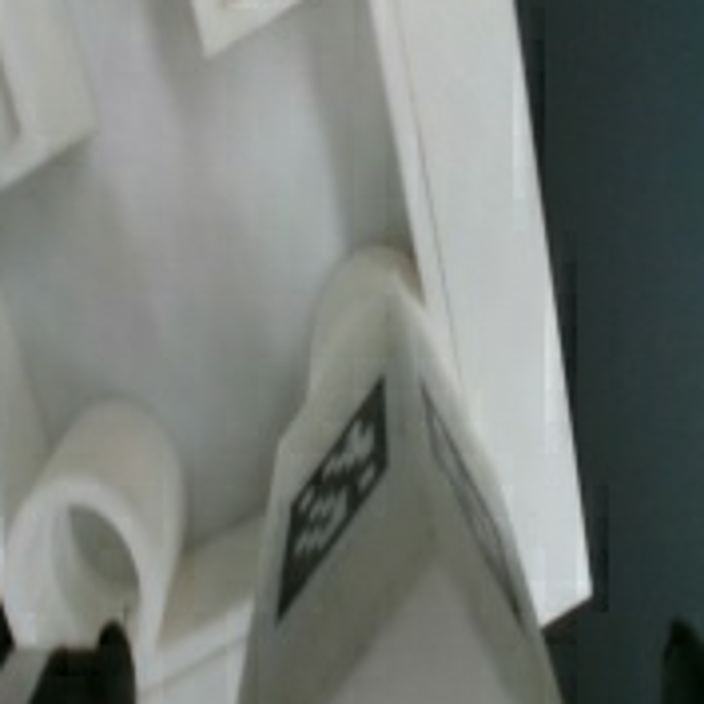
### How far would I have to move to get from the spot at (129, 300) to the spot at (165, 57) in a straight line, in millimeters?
34

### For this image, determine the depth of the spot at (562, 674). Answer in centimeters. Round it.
18

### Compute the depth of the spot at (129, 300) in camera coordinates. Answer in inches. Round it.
6

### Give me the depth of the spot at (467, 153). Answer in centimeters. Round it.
12

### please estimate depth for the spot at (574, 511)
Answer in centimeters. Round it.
14

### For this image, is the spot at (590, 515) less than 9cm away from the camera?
no

